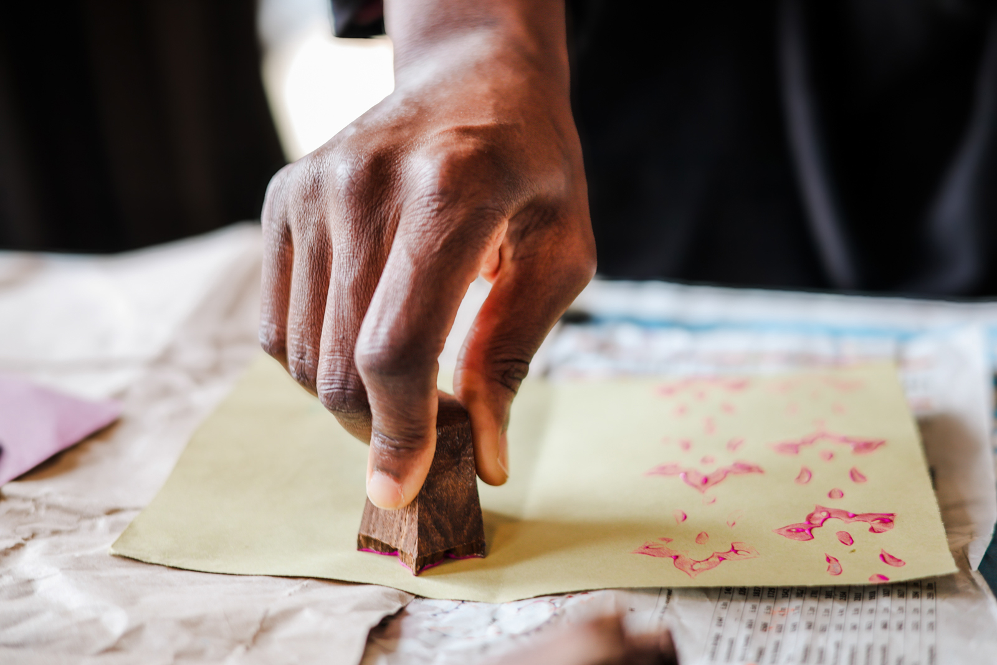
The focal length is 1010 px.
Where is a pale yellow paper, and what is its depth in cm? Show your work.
Location: (567, 490)
Opposite edges: (119, 538), (926, 478)
Span in pixels = √((926 − 119)² + (538 − 478)²) = 809 px
True span ≈ 23.9 cm
Distance from the camera = focal length × true span ÷ span in pixels = 1010 × 23.9 ÷ 809 = 29.8 cm
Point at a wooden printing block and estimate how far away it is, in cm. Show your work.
Location: (435, 503)
Opposite edges: (405, 564), (467, 413)
Span in pixels = √((467 − 405)² + (564 − 413)²) = 163 px
True span ≈ 4.3 cm
Distance from the camera = focal length × true span ÷ span in pixels = 1010 × 4.3 ÷ 163 = 26.6 cm
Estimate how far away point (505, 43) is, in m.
0.289
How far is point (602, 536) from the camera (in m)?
0.274
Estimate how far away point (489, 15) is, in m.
0.296
